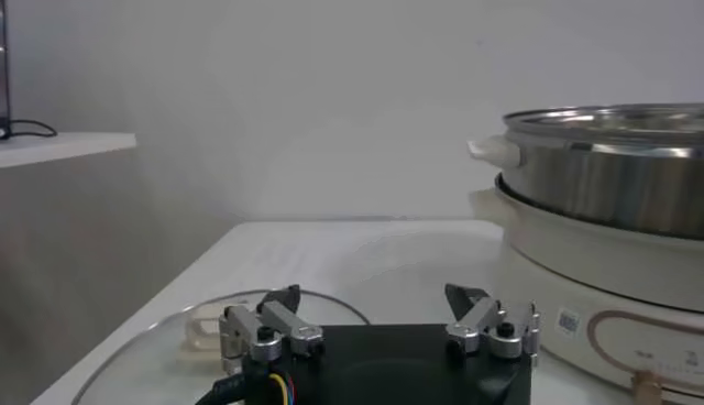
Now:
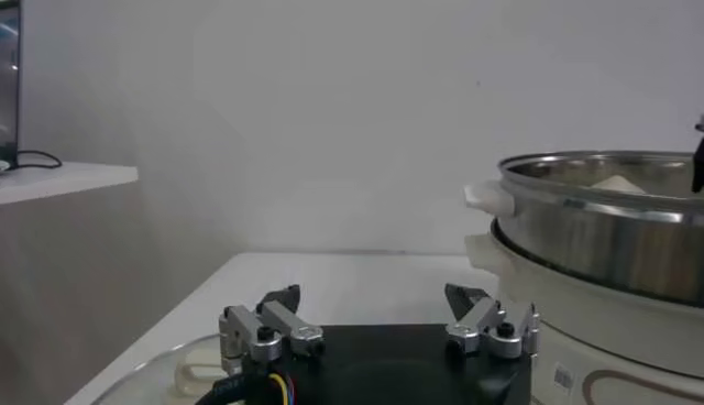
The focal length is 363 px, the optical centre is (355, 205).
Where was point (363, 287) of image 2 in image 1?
[366, 251]
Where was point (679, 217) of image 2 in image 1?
[688, 151]
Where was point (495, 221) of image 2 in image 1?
[500, 177]
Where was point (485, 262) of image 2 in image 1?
[490, 214]
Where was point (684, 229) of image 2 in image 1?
[693, 163]
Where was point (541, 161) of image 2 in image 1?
[547, 117]
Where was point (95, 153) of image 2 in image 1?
[89, 125]
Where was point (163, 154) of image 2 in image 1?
[159, 125]
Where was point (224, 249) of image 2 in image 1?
[226, 219]
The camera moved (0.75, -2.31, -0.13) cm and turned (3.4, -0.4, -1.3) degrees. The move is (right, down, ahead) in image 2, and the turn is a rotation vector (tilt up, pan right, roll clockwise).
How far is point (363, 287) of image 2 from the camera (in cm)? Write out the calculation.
In image 1: (366, 251)
Lens distortion: small
Corrected for the turn = (366, 251) rotated by (-3.4, 0.4, 1.3) degrees = (367, 273)
Disparity in y = 273 - 287 = -14 px
Pixels from centre = 273 - 205 = 68 px
Depth = (focal length · move down - pixels from centre · move ahead) / disparity = (363 · (-2.31) - 68 · (-0.13)) / (-14) = (-838.53 - (-8.84)) / (-14) = -829.69 / (-14) = 59.3 cm
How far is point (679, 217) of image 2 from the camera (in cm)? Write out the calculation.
In image 1: (688, 151)
Lens distortion: small
Corrected for the turn = (688, 151) rotated by (-3.4, 0.4, 1.3) degrees = (691, 180)
Disparity in y = 180 - 217 = -37 px
Pixels from centre = 180 - 205 = -25 px
Depth = (focal length · move down - pixels from centre · move ahead) / disparity = (363 · (-2.31) - (-25) · (-0.13)) / (-37) = (-838.53 - 3.25) / (-37) = -841.78 / (-37) = 22.8 cm
